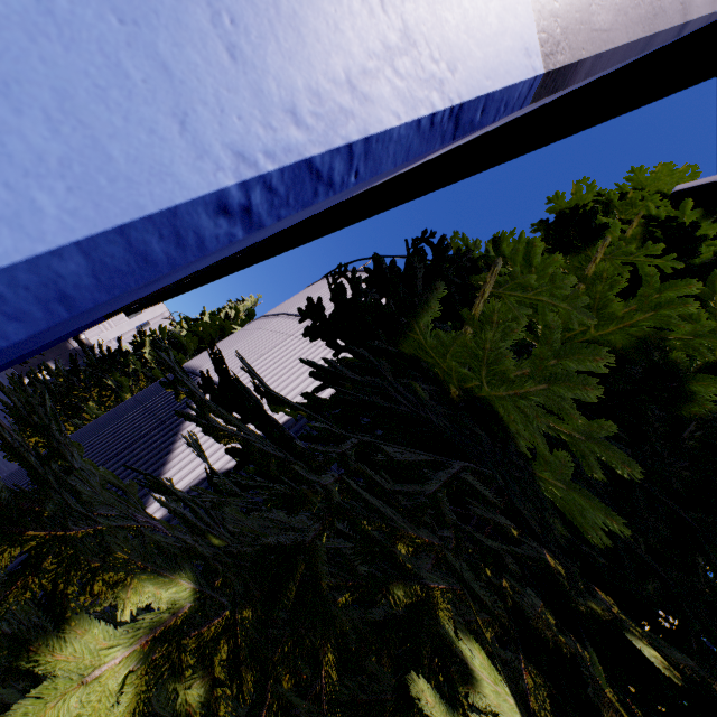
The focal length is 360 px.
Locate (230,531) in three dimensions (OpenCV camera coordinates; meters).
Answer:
(-1.09, 1.47, 3.04)

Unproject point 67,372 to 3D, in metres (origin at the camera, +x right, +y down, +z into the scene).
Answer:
(-15.74, 0.76, 19.41)

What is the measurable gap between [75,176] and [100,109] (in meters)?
0.07

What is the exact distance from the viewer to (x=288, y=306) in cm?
1170

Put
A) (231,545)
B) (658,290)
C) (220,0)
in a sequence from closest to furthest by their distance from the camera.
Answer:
1. (220,0)
2. (658,290)
3. (231,545)

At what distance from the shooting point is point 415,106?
0.57m

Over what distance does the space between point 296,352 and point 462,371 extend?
690cm

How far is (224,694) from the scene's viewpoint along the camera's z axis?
171cm

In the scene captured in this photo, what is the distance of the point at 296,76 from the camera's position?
17.0 inches

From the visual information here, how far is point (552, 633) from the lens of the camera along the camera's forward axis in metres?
2.62

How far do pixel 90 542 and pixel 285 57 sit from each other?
204 cm

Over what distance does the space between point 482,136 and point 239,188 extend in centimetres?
647

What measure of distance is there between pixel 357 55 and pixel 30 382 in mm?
2376

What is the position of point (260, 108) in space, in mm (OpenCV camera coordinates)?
(-110, -282, 404)

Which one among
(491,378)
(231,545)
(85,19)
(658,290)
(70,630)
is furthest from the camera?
(231,545)

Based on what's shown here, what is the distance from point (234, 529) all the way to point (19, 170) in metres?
3.21

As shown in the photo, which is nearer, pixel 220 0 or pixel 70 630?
pixel 220 0

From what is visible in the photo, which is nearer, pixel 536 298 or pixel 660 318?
pixel 536 298

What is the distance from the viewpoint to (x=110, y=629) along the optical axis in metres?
1.46

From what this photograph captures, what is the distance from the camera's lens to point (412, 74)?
0.56 m

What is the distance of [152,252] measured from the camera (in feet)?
1.20

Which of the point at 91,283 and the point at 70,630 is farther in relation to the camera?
the point at 70,630

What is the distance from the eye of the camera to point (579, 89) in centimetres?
454
